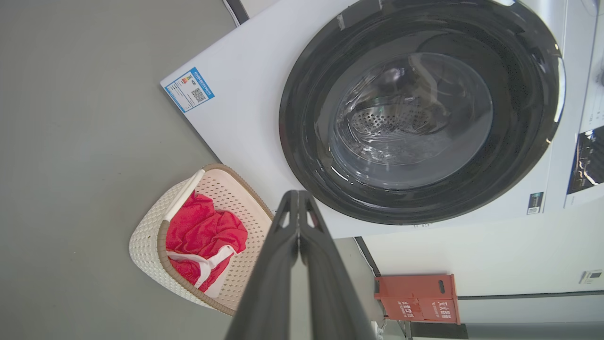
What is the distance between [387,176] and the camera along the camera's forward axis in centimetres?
53.4

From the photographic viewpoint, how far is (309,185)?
55.7 cm

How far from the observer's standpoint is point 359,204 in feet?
1.809

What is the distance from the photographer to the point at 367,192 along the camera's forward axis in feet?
1.781

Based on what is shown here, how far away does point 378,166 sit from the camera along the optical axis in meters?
0.533
